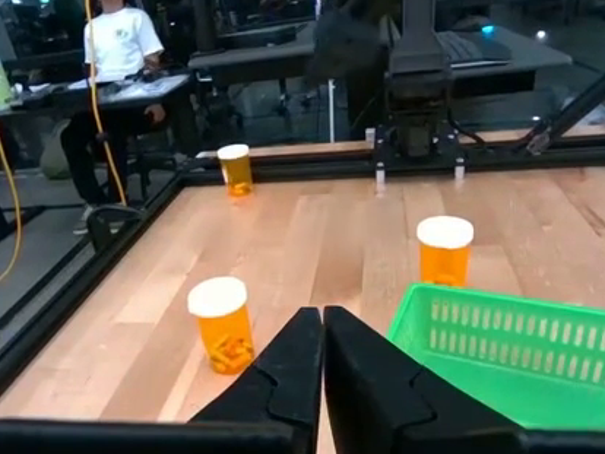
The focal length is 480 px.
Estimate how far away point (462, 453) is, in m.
0.041
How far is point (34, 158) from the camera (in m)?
3.621
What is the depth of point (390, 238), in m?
0.530
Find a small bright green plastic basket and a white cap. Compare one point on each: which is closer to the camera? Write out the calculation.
Small bright green plastic basket: at (567, 365), depth ~ 31.8 cm
White cap: at (443, 232), depth ~ 39.9 cm
Depths: 31.8 < 39.9
Closer: small bright green plastic basket
